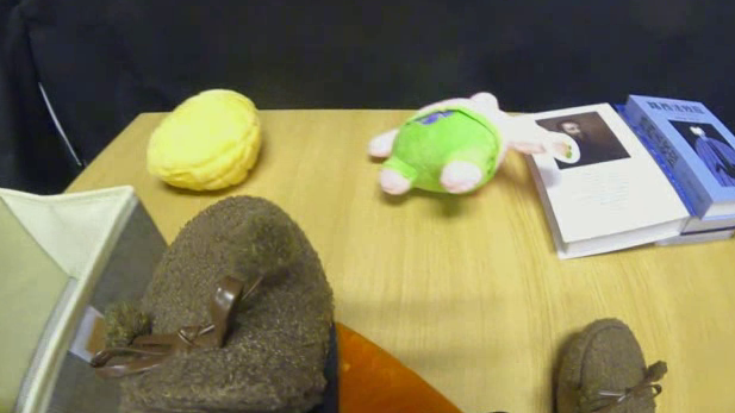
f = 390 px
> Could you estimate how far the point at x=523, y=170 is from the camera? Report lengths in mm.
488 millimeters.
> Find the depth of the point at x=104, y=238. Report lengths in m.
0.210 meters.
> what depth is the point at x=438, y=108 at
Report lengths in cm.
42.9 centimeters.
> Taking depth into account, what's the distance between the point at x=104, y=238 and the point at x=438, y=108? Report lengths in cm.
36.7 centimeters.
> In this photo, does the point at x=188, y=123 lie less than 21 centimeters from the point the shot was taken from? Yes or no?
No.
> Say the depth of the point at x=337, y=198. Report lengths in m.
0.483 meters.
